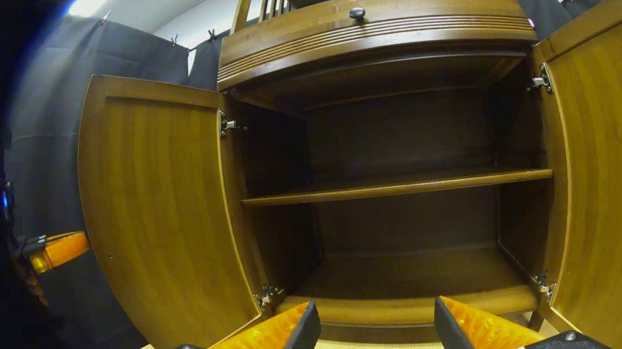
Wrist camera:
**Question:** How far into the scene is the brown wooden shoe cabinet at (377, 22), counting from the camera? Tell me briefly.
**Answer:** Roughly 330 millimeters from the viewpoint.

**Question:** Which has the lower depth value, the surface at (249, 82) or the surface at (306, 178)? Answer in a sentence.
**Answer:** I'd say the surface at (249, 82).

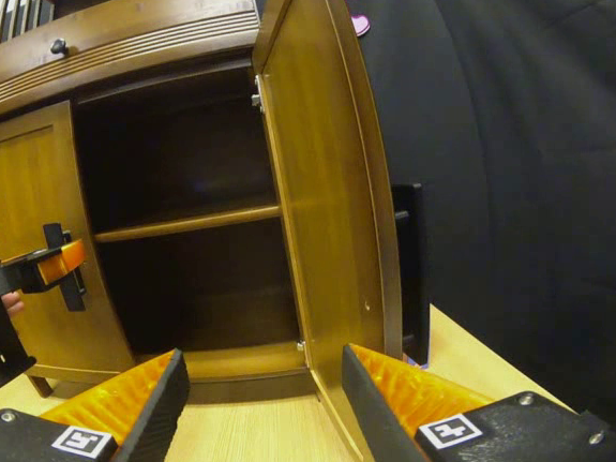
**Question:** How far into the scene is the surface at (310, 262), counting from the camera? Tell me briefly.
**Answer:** Roughly 331 millimeters from the viewpoint.

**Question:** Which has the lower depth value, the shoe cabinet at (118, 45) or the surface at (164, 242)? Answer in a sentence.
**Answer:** I'd say the shoe cabinet at (118, 45).

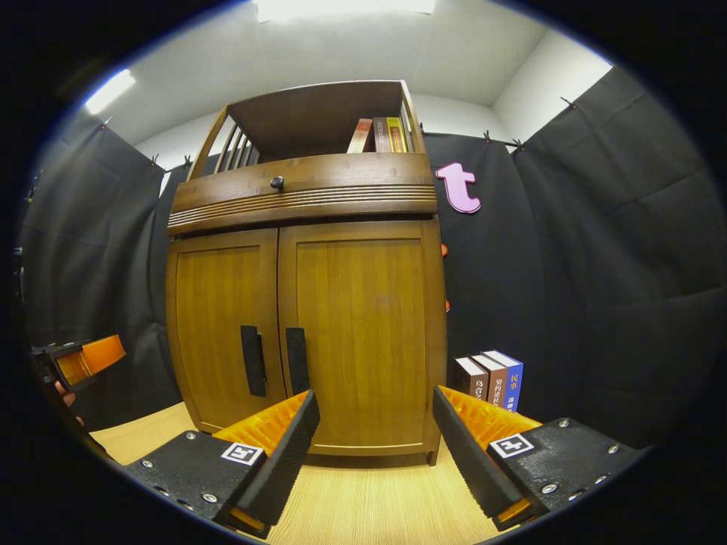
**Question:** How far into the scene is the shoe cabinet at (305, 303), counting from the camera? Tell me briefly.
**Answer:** Roughly 399 millimeters from the viewpoint.

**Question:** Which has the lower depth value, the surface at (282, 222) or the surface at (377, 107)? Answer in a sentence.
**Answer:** I'd say the surface at (282, 222).

